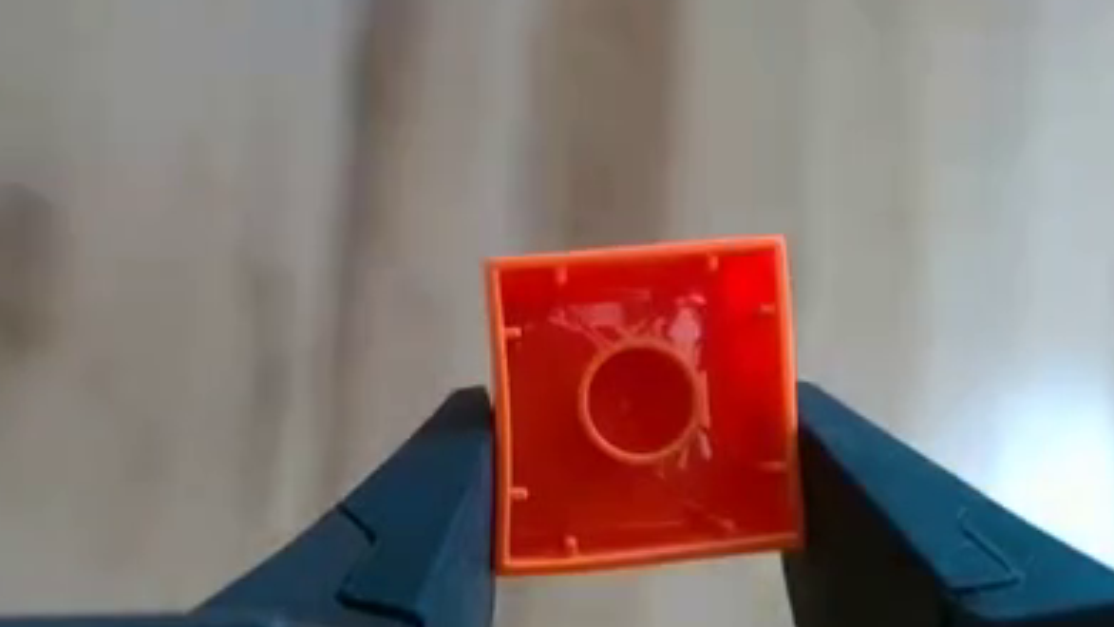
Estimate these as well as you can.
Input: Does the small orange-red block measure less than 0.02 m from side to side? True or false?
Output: false
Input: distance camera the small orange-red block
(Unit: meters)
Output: ~0.095 m
